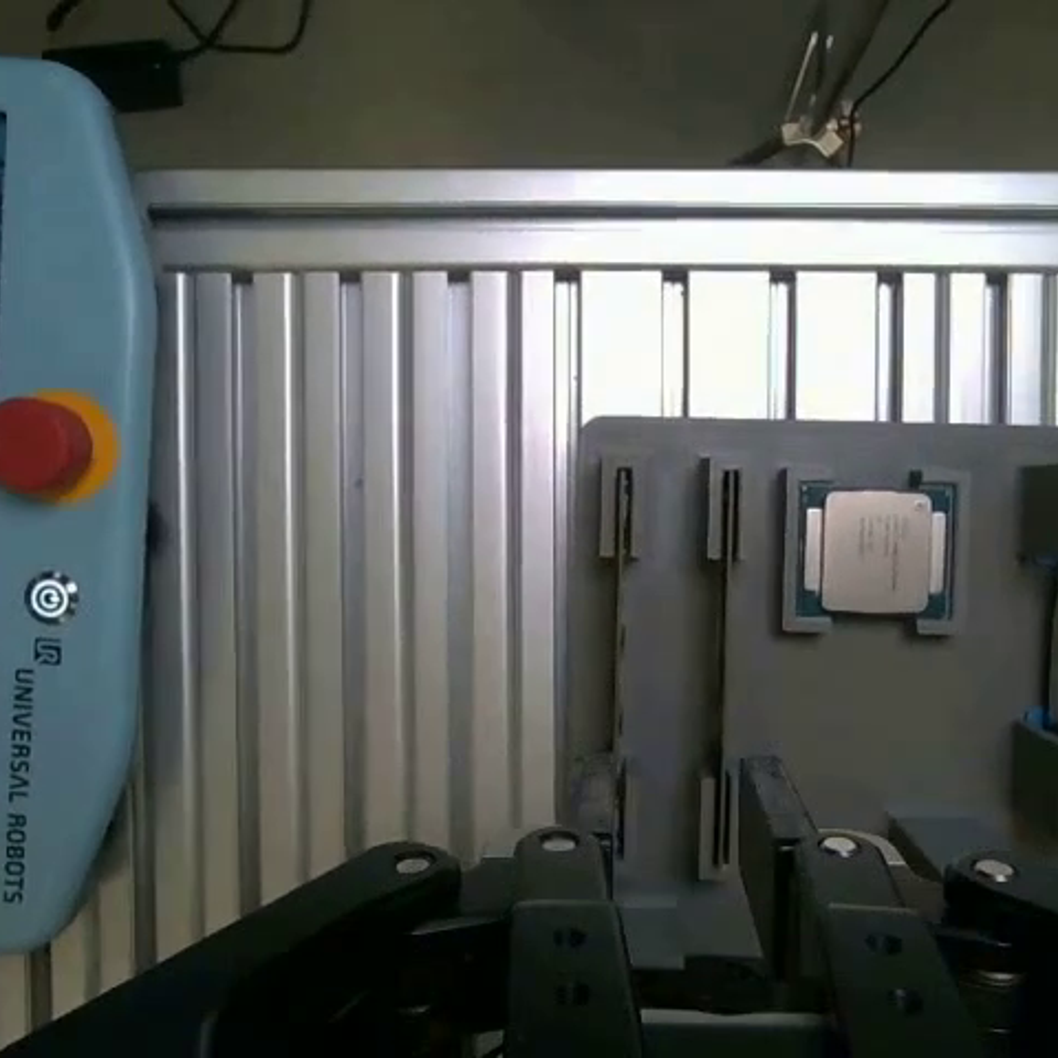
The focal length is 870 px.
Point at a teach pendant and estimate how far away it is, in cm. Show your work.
Pixel: (12, 508)
Edge pixels: (28, 60), (28, 948)
Size in the image = 948 - 60 = 888 px
True size ~ 29.1 cm
Depth = focal length * true size / size in the image = 870 * 29.1 / 888 = 28.5 cm
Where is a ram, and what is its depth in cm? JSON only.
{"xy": [620, 649], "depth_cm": 31.0}
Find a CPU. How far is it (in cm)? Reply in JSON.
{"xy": [869, 549], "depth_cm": 30.0}
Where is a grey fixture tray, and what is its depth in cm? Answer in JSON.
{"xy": [869, 730], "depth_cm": 31.5}
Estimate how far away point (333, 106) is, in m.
1.164
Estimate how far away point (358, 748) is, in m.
0.326
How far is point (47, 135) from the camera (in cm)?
27.6
